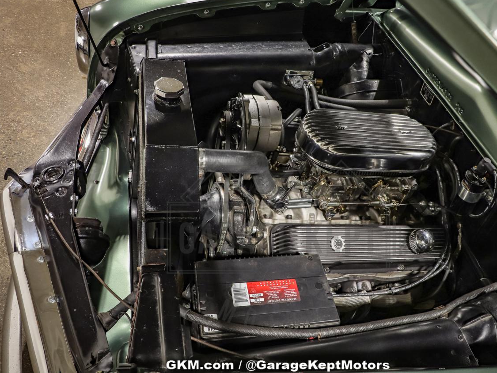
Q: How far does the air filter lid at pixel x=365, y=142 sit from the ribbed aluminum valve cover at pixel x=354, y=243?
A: 0.27 m.
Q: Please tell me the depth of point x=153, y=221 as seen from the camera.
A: 1.17 m.
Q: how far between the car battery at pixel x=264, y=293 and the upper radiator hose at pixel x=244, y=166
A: 0.30 m.
